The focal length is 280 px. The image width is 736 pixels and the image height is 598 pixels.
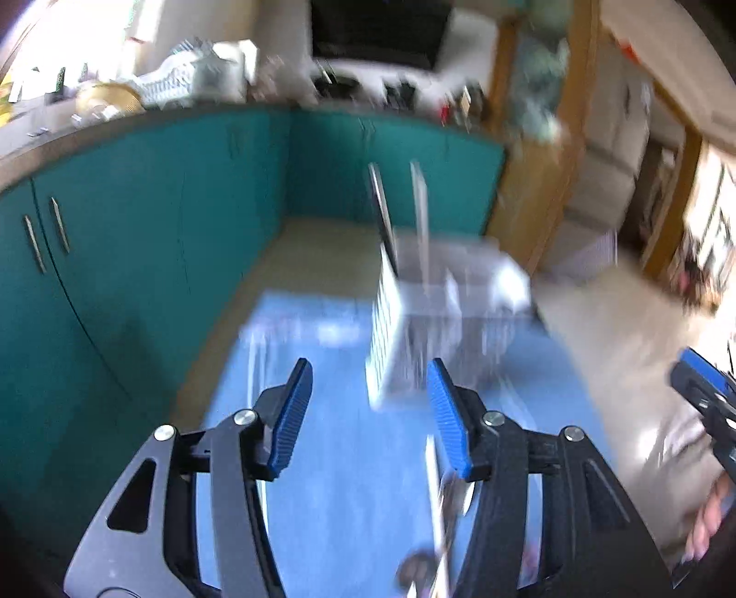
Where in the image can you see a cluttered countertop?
(138, 97)

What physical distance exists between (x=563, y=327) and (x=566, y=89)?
4.243 ft

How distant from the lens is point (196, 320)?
0.786m

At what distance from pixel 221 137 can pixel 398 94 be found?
1246mm

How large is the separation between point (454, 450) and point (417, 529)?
0.726 feet

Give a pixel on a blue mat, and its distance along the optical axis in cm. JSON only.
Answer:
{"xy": [341, 460], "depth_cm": 25.1}

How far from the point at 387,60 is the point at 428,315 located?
2041mm

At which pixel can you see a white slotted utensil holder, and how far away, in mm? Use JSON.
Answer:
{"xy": [442, 318], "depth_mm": 220}

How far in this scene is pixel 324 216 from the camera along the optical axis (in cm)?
176.7

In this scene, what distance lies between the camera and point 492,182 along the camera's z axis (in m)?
1.572

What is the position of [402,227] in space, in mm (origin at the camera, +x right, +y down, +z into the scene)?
(223, -421, 1803)

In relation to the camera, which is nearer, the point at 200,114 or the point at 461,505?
the point at 461,505

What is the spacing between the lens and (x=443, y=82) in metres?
1.608

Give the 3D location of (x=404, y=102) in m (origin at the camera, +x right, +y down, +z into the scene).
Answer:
(0.230, -1.214, 1.501)

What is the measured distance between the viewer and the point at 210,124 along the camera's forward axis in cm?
63.3

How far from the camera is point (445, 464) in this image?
10.15 inches

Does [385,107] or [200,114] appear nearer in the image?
[200,114]

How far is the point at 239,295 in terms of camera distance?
3.688 feet

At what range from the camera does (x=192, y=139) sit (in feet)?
1.883

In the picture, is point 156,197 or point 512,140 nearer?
point 156,197
